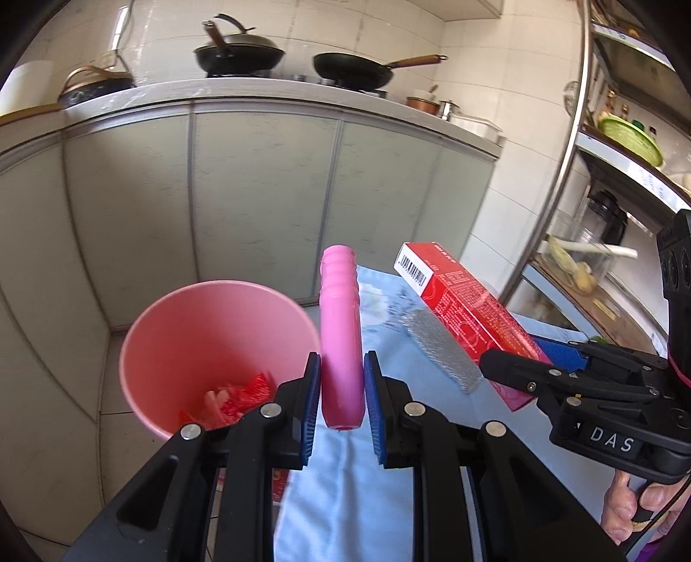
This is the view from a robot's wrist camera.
Does the pink bin located at (215,346) come before or after the image centre in a left-to-right scan?
Answer:
before
In which direction, right or left, would the pink bin located at (215,346) travel across the frame if it were brought toward the middle?
Answer:
right
